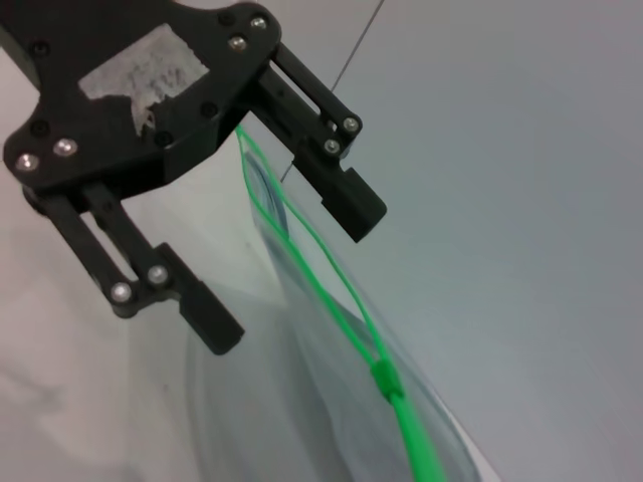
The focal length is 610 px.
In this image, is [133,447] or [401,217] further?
[401,217]

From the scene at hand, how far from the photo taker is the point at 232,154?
587 mm

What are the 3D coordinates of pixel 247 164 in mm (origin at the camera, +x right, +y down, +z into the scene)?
(-78, -76, 587)

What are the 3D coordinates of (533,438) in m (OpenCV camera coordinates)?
(0.139, 0.132, 0.414)

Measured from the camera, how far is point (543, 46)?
1.315 ft

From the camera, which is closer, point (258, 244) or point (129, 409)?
point (129, 409)

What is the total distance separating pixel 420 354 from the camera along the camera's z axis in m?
0.485

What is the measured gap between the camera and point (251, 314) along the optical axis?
0.407 m

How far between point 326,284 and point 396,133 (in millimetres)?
138

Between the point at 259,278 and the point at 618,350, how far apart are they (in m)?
0.240

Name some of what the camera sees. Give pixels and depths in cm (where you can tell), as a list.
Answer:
- zipper (302,236): 53.7 cm
- bag (332,403)

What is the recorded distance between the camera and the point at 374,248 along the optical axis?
20.59 inches

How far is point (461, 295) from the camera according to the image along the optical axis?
456 mm

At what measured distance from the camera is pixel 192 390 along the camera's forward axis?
13.09 inches

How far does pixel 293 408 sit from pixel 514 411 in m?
0.163

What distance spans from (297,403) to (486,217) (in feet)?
0.619

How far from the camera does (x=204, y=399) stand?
332 mm
